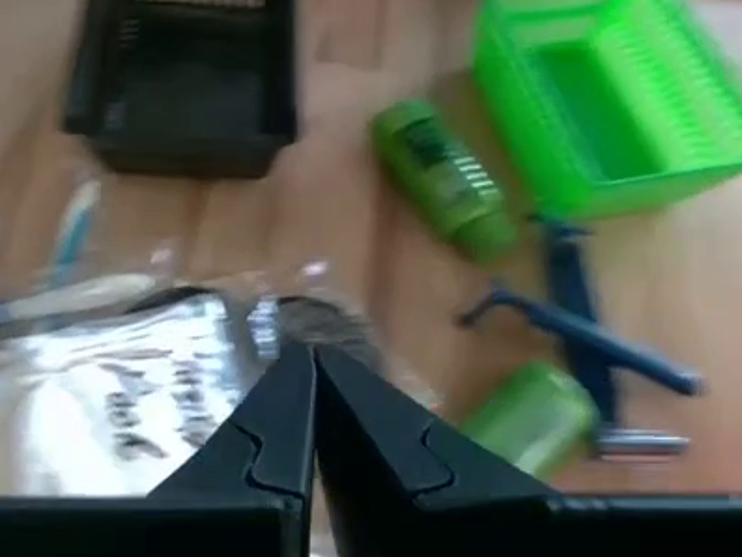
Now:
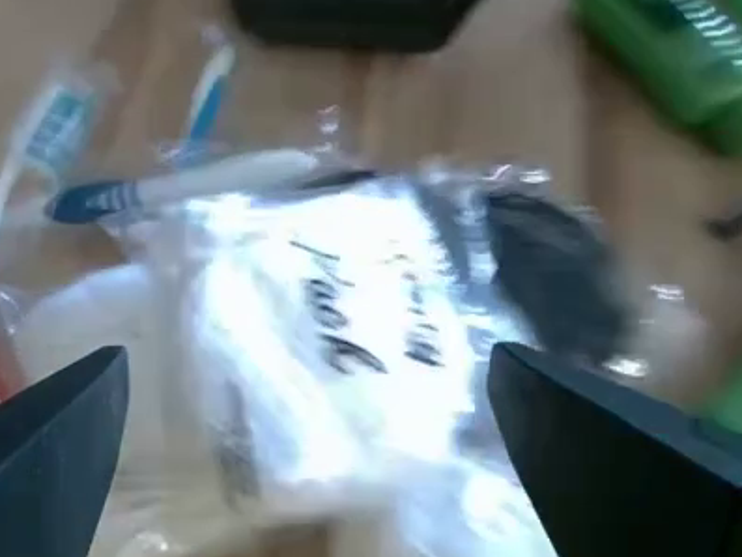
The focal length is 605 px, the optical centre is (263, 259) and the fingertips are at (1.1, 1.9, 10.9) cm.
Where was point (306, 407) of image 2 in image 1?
[97, 486]
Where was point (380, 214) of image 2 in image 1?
[181, 332]
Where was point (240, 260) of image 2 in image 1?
[62, 383]
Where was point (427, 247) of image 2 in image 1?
[214, 356]
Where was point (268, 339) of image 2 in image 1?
[75, 440]
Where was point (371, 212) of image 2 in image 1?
[173, 331]
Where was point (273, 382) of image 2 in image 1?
[75, 471]
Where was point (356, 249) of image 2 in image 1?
[156, 365]
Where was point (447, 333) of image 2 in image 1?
[217, 420]
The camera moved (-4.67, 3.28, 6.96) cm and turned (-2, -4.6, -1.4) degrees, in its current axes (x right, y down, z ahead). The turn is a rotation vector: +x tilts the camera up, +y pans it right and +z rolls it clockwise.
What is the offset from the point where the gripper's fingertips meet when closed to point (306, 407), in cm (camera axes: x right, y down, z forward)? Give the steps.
In image 1: (97, 486)
Lens distortion: small
Without the rotation = (97, 486) rotated by (2, 4.6, 1.4) degrees = (145, 455)
Shift in x = 145 − 306 = -161 px
Pixels from centre = 145 − 263 = -118 px
Depth = (focal length × move right − pixels from centre × move ahead) ÷ shift = (605 × (-4.67) − (-118) × 6.96) ÷ (-161) = (-2825.35 − (-821.28)) ÷ (-161) = -2004.07 ÷ (-161) = 12.4 cm
Right of the camera = (x − centre x) × depth ÷ focal length = (306 − 263) × 12.4 ÷ 605 = 0.9 cm
Down from the camera = (y − centre y) × depth ÷ focal length = (407 − 259) × 12.4 ÷ 605 = 3.0 cm
Offset = (right, down, depth) − fingertips = (0.9, 3.0, 12.4) − (1.1, 1.9, 10.9) = (-0.2, 1.1, 1.5) cm
Between the fingers? maybe
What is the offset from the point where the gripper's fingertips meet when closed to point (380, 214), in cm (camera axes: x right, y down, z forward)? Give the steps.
In image 1: (181, 332)
Lens distortion: small
Without the rotation = (181, 332) rotated by (2, 4.6, 1.4) degrees = (229, 309)
Shift in x = 229 − 380 = -151 px
Pixels from centre = 229 − 263 = -34 px
Depth = (focal length × move right − pixels from centre × move ahead) ÷ shift = (605 × (-4.67) − (-34) × 6.96) ÷ (-151) = (-2825.35 − (-236.64)) ÷ (-151) = -2588.71 ÷ (-151) = 17.1 cm
Right of the camera = (x − centre x) × depth ÷ focal length = (380 − 263) × 17.1 ÷ 605 = 3.3 cm
Down from the camera = (y − centre y) × depth ÷ focal length = (214 − 259) × 17.1 ÷ 605 = -1.3 cm
Offset = (right, down, depth) − fingertips = (3.3, -1.3, 17.1) − (1.1, 1.9, 10.9) = (2.2, -3.2, 6.2) cm
Between the fingers? no
